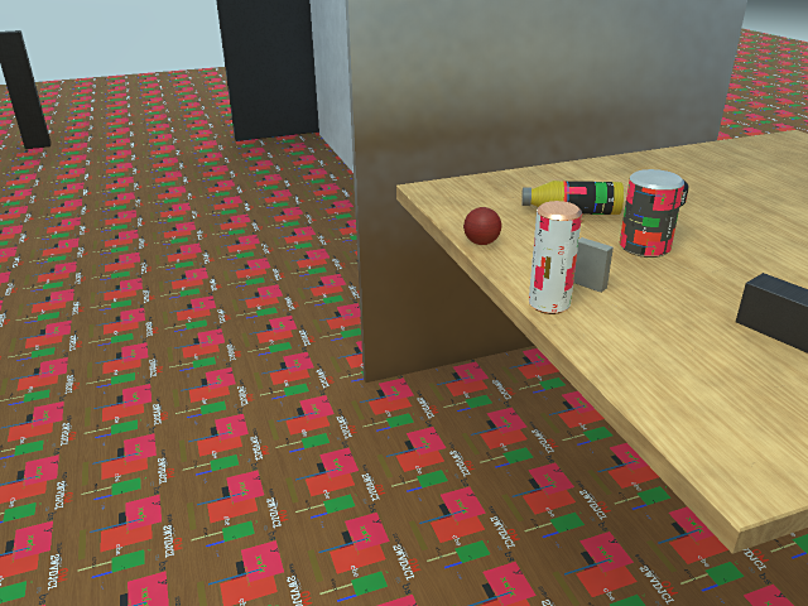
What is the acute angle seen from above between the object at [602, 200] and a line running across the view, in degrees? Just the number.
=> 5
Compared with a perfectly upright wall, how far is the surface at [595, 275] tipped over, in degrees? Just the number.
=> 0
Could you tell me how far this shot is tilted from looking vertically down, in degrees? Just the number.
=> 60
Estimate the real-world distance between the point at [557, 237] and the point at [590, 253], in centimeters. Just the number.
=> 11
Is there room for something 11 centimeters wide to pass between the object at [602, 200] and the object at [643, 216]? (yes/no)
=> No
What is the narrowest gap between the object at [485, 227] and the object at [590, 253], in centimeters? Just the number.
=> 14
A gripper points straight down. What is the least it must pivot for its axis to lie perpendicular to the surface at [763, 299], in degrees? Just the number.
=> 90
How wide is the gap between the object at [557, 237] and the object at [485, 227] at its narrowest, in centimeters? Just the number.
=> 14
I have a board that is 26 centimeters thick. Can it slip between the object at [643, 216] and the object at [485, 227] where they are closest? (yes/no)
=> No
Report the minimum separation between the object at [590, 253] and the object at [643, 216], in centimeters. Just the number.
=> 11
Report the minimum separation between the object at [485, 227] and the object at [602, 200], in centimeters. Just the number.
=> 10
